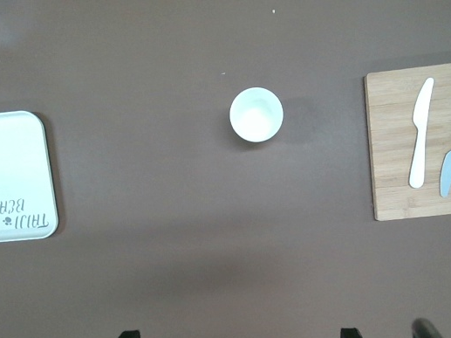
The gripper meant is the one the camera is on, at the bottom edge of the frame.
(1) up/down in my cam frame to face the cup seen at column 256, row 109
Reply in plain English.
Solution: In the gripper's camera frame, the direction toward the cup seen at column 256, row 109 is up.
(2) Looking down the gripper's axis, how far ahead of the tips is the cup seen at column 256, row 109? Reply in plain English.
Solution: In the gripper's forward direction, the gap from the tips to the cup seen at column 256, row 109 measures 40 centimetres.
